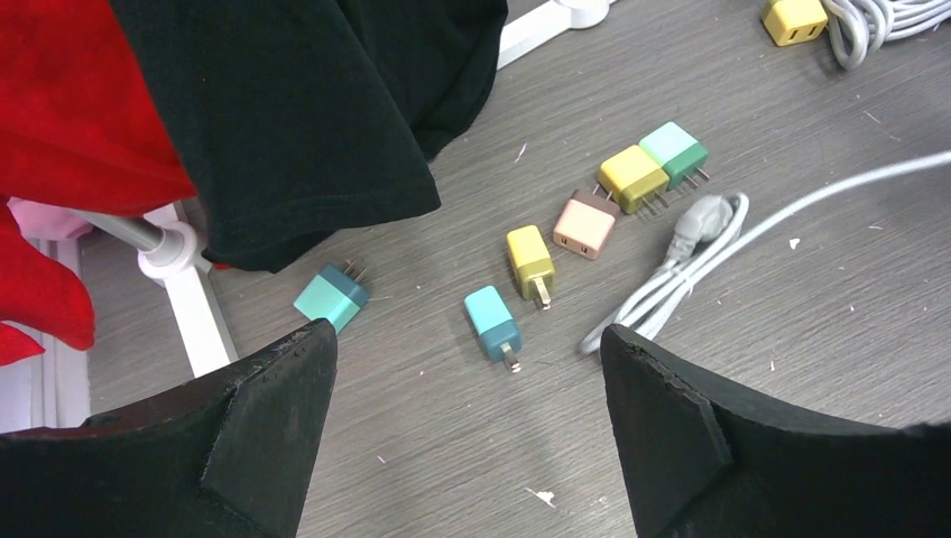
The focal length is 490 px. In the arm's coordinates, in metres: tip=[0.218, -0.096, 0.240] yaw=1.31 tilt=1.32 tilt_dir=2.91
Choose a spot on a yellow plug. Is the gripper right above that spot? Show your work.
Yellow plug: at (529, 257)
Spot straight below the gripper: (508, 432)
Gap right in the image ~ 0.022 m
Gap up in the image ~ 0.120 m
Image right, in the arm's axes = (cos(yaw), sin(yaw)) = (cos(1.31), sin(1.31)) = (0.258, 0.966)
Image up, in the arm's axes = (-sin(yaw), cos(yaw)) = (-0.966, 0.258)
Move = gap right * image right + gap up * image up = 0.022 * (0.258, 0.966) + 0.120 * (-0.966, 0.258) = (-0.110, 0.052) m
Goal = tip + move = (0.218, -0.096) + (-0.110, 0.052) = (0.108, -0.044) m
Distance to move = sqrt((-0.110)**2 + 0.052**2) = 0.122 m
Lined up (within 0.02 m)? 0.122 >= 0.02, so no
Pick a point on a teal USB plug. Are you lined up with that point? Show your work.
Teal USB plug: at (500, 336)
Spot straight below the gripper: (508, 432)
Gap right in the image ~ -0.001 m
Gap up in the image ~ 0.059 m
Image right, in the arm's axes = (cos(yaw), sin(yaw)) = (cos(1.31), sin(1.31)) = (0.258, 0.966)
Image up, in the arm's axes = (-sin(yaw), cos(yaw)) = (-0.966, 0.258)
Move = gap right * image right + gap up * image up = -0.001 * (0.258, 0.966) + 0.059 * (-0.966, 0.258) = (-0.057, 0.014) m
Goal = tip + move = (0.218, -0.096) + (-0.057, 0.014) = (0.161, -0.082) m
Distance to move = sqrt((-0.057)**2 + 0.014**2) = 0.059 m
Lined up (within 0.02 m)? 0.059 >= 0.02, so no
